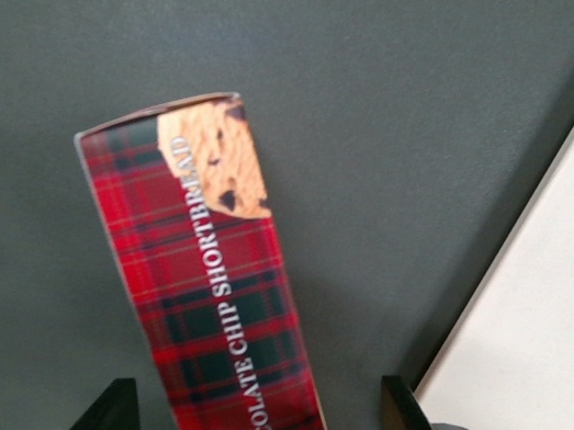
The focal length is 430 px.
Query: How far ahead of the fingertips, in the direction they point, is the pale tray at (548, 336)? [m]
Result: 0.044 metres.
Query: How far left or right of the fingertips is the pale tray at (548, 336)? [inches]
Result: 5.5 inches right.
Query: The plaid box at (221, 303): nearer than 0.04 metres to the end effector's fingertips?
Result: No.
